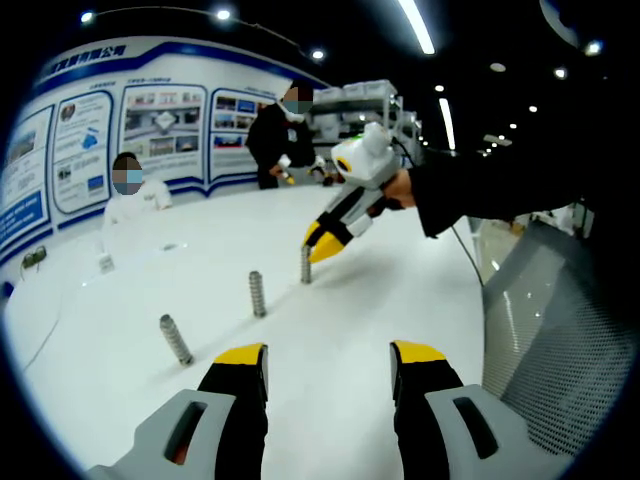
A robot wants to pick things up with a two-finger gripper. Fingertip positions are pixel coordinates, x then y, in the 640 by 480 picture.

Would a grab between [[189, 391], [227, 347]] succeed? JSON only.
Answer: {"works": false, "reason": "misses"}

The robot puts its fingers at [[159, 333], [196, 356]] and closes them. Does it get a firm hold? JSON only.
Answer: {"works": true}

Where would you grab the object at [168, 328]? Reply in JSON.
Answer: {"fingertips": [[151, 354], [201, 330]]}

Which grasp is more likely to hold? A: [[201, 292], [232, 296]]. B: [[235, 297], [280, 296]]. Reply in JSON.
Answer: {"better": "B", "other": "misses"}

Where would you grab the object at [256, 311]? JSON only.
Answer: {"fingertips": [[240, 304], [274, 288]]}

